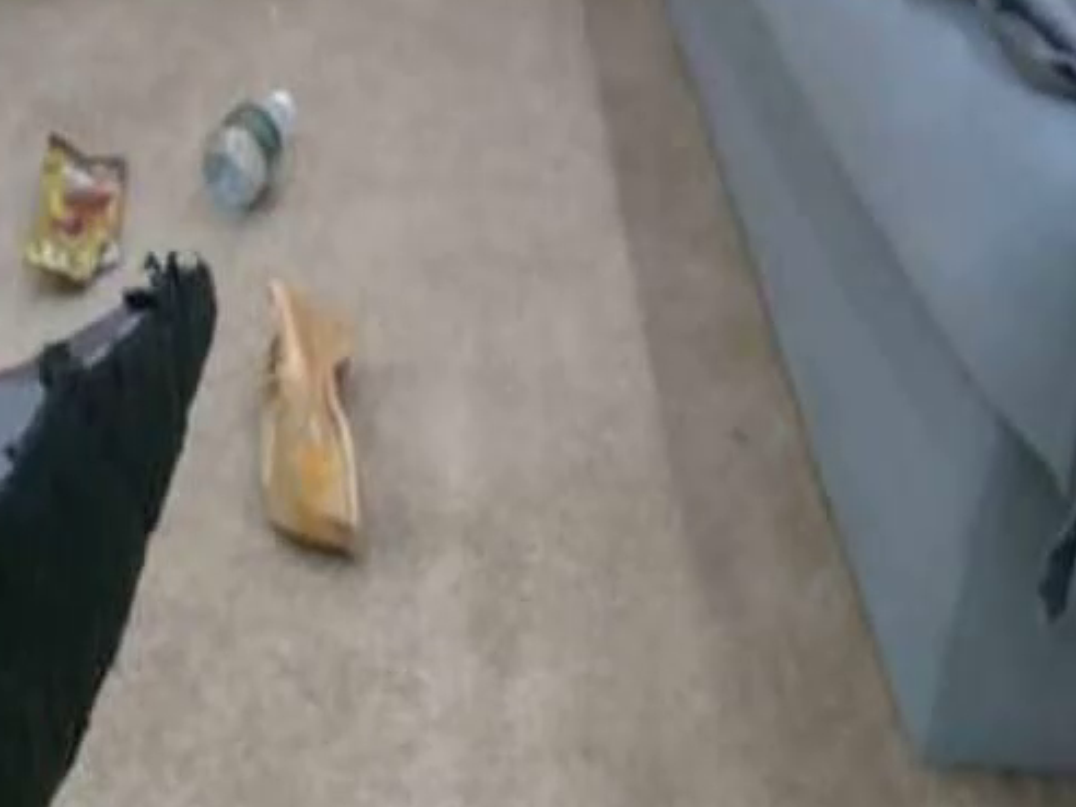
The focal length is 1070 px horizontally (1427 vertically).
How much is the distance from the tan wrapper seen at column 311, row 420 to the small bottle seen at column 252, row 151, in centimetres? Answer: 36
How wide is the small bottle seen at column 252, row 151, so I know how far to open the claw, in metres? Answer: 0.08
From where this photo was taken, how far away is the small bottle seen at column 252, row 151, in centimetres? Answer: 99
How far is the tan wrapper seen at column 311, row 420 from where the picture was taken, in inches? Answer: 27
